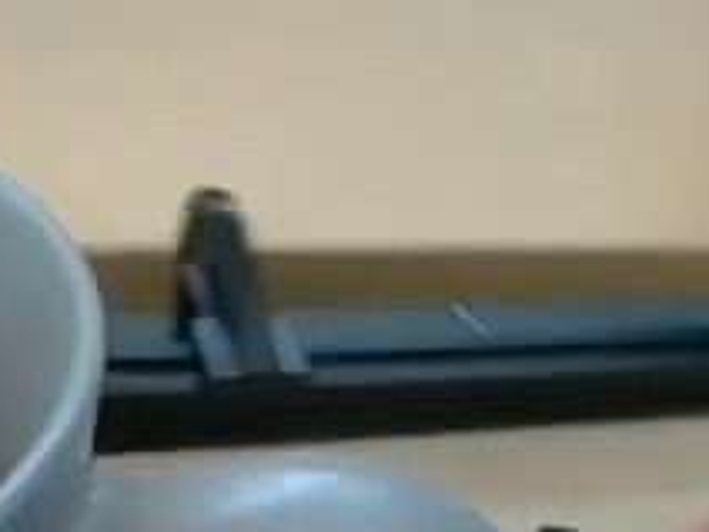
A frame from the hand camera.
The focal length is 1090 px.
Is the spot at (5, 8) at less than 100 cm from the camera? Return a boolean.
True
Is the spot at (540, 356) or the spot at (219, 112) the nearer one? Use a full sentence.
Of the spot at (540, 356) and the spot at (219, 112), the one in front from the camera's view is the spot at (540, 356).
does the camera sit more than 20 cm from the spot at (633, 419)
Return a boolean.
True
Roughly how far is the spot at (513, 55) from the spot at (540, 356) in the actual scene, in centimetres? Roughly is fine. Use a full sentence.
The estimated distance from the spot at (540, 356) to the spot at (513, 55) is 29 cm.
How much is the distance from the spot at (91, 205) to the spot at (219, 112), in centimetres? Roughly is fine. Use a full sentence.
Measured point to point, the spot at (91, 205) and the spot at (219, 112) are 10 cm apart.
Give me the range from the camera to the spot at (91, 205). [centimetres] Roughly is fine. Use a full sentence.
The picture puts the spot at (91, 205) at a depth of 40 cm.
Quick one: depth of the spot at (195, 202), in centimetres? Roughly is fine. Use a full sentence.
Seen from the camera, the spot at (195, 202) lies at a depth of 32 cm.
